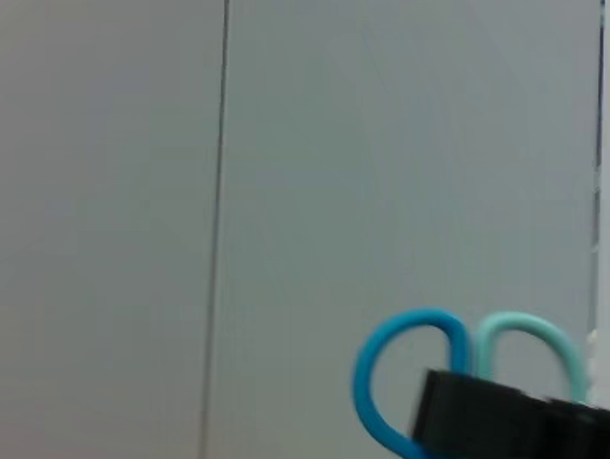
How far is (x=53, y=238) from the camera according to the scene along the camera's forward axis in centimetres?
43.8

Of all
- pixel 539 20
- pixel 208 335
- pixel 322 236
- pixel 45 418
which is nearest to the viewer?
pixel 45 418

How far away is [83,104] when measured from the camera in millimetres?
453

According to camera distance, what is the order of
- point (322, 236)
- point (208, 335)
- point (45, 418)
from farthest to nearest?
point (322, 236), point (208, 335), point (45, 418)

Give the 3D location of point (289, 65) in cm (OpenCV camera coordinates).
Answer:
(-0.9, -9.0, 55.4)

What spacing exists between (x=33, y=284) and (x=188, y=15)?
0.160 metres

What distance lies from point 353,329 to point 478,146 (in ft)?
0.577

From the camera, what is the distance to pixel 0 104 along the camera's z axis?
0.422 m

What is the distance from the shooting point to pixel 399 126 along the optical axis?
2.048ft

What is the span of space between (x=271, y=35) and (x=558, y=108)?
0.299 meters

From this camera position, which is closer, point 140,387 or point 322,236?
point 140,387

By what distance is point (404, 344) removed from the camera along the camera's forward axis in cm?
62.1

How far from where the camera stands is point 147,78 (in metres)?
0.482

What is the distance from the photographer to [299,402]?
1.802 feet

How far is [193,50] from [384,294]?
196 millimetres

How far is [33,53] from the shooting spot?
43.5 cm

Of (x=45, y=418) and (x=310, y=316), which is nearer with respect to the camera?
(x=45, y=418)

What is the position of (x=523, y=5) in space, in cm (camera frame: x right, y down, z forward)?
(15.3, -15.7, 73.1)

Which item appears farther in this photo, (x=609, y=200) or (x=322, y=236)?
(x=609, y=200)

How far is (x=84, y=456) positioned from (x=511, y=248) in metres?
0.373

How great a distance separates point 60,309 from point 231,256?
108 mm

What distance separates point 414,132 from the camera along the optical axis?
63.5 centimetres

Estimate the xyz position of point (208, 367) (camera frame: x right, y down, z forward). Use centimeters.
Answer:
(-4.9, 7.0, 50.2)
